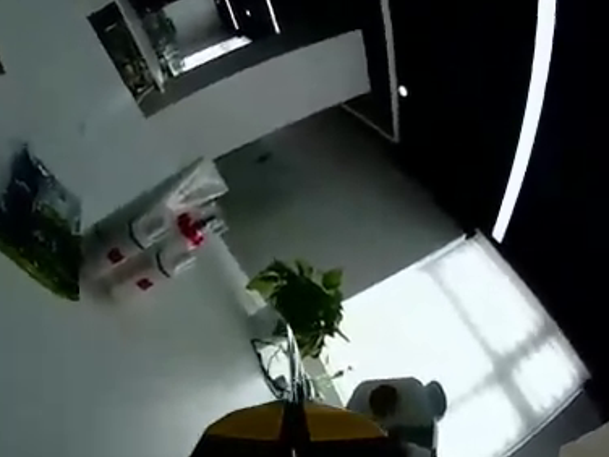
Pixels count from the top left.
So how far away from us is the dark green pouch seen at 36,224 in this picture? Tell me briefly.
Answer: About 25 centimetres from the camera.
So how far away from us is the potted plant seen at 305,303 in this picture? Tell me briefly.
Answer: About 115 centimetres from the camera.
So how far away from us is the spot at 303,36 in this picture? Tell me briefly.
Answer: About 270 centimetres from the camera.
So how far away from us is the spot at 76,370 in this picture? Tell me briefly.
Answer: About 23 centimetres from the camera.
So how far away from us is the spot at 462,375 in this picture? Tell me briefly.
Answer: About 213 centimetres from the camera.
